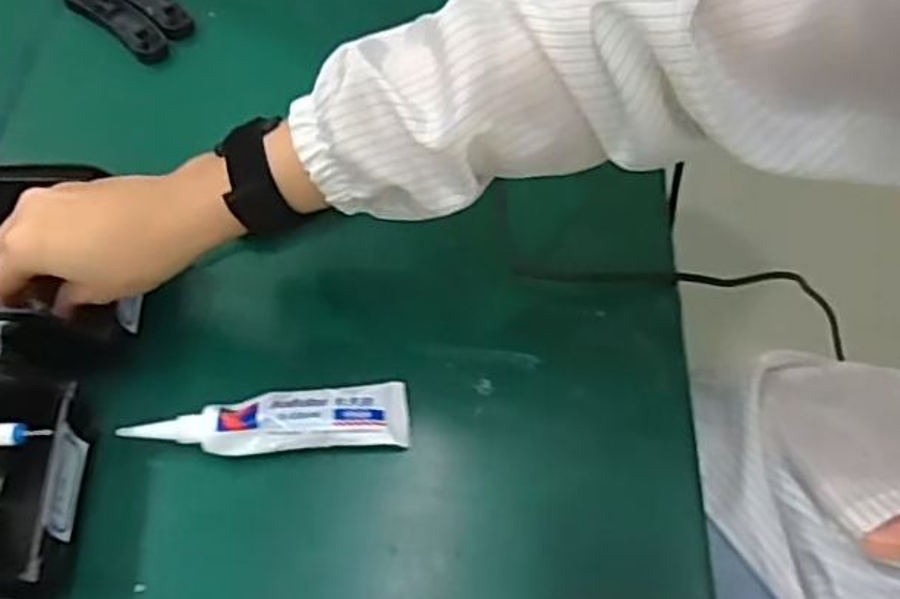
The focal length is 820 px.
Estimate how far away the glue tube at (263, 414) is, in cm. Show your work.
Opposite edges: (118, 431), (409, 414)
Real size ≈ 15.7 cm
Size in pixels = √((409 − 118)² + (431 − 414)²) = 291 px
Distance from the camera = focal length × real size / size in pixels = 820 × 15.7 / 291 = 44.2 cm
